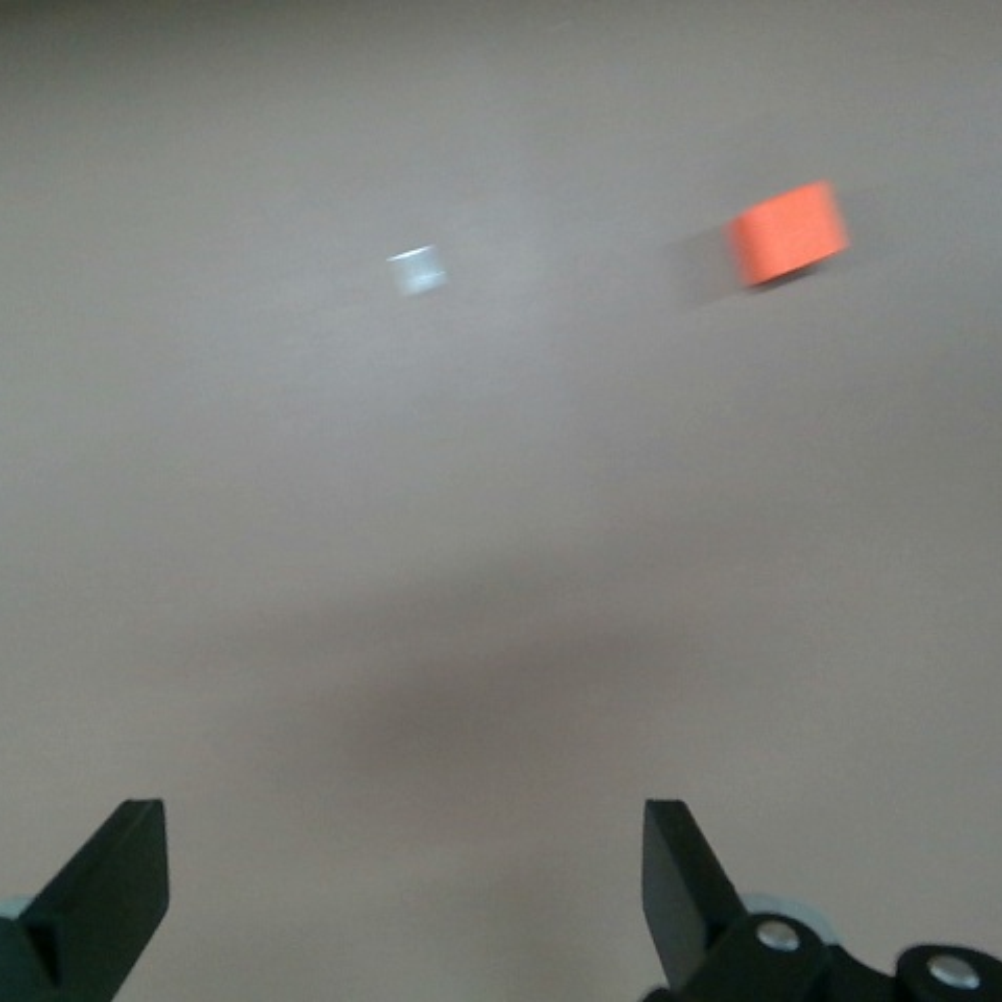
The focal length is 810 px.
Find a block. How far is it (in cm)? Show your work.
Pixel: (790, 230)
Edge pixels: (774, 199), (800, 267)
Size in pixels = sqrt((800 - 774)^2 + (267 - 199)^2) = 73 px
True size ≈ 4.9 cm
Depth = focal length * true size / size in pixels = 810 * 4.9 / 73 = 54.4 cm
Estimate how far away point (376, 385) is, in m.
0.600
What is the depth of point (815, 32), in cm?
57.4
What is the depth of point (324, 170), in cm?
58.1
